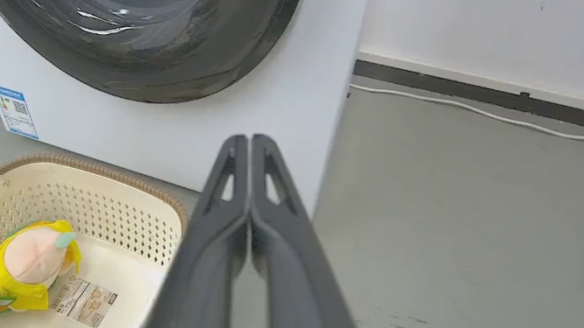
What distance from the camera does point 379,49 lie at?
1.053 metres

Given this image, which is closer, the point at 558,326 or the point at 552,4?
the point at 558,326

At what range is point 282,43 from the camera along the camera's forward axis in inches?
19.69

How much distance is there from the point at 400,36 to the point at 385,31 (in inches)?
1.40

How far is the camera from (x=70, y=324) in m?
0.567

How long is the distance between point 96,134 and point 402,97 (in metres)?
0.723

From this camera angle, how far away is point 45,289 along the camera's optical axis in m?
0.504

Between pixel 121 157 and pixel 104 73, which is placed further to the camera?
pixel 121 157

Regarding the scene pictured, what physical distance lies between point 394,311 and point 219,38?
1.537ft

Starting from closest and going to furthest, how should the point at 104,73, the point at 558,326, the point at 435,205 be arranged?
the point at 104,73
the point at 558,326
the point at 435,205

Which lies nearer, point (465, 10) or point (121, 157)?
point (121, 157)

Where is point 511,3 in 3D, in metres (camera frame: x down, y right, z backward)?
(-0.335, 0.458, -0.917)

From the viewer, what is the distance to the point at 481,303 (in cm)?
69.9

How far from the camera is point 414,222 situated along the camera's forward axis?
2.618 feet

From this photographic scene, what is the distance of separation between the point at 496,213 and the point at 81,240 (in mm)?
722

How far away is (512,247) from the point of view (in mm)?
787

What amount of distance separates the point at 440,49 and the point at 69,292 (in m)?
0.905

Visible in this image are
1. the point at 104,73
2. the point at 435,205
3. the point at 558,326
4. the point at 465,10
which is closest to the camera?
the point at 104,73

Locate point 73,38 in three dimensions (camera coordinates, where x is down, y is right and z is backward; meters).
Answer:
(-0.167, -0.293, -0.532)

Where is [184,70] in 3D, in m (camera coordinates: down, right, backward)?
(-0.114, -0.130, -0.506)

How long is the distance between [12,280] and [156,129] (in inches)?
11.16

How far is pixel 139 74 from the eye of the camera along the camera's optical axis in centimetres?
53.2

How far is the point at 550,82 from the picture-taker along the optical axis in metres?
1.013
